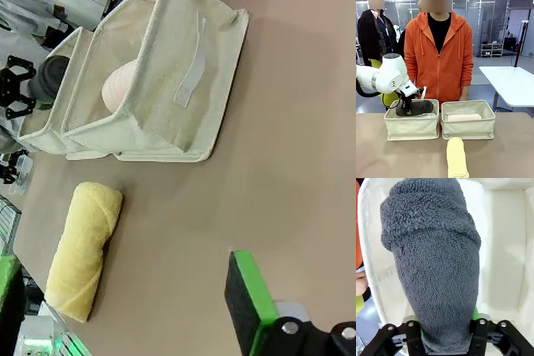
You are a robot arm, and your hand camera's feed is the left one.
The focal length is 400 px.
Could you tell me the width of the yellow towel at <82, 248> (cm)? A rough figure will do. Use a full sentence.
=> Side to side, the width of the yellow towel at <82, 248> is about 8 cm.
Distance of the yellow towel at <82, 248> from the lens (cm)? A rough figure will do. Use a full sentence.
=> The distance from the camera to the yellow towel at <82, 248> comes out to 60 cm.
Looking at this picture, how long is the yellow towel at <82, 248> (cm)? A rough figure will do. Use a full sentence.
=> The true length of the yellow towel at <82, 248>, not its pixel size, is 21 cm.
